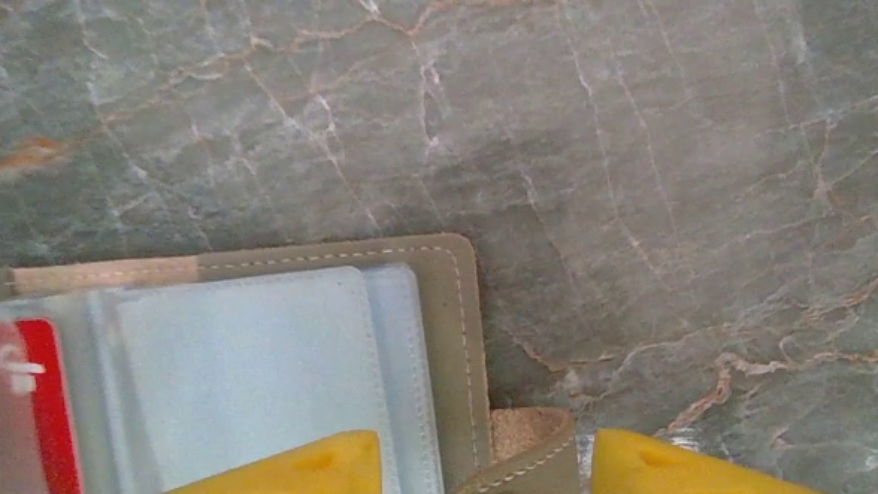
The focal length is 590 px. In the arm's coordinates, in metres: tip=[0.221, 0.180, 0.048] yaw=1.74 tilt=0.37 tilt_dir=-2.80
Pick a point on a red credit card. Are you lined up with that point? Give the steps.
Red credit card: at (35, 375)
Where the gripper would land: (496, 380)
Gap right in the picture ≈ -0.095 m
Gap up in the picture ≈ 0.005 m
Picture right, in the arm's axes = (cos(yaw), sin(yaw)) = (cos(1.74), sin(1.74)) = (-0.168, 0.986)
Picture up, in the arm's axes = (-sin(yaw), cos(yaw)) = (-0.986, -0.168)
Move = gap right × picture right + gap up × picture up = -0.095 × (-0.168, 0.986) + 0.005 × (-0.986, -0.168) = (0.011, -0.095) m
New position = tip + move = (0.221, 0.180) + (0.011, -0.095) = (0.232, 0.085) m
Length of the move = √(0.011² + (-0.095)²) = 0.096 m
Lined up (within 0.02 m)? 0.096 ≥ 0.02, so no
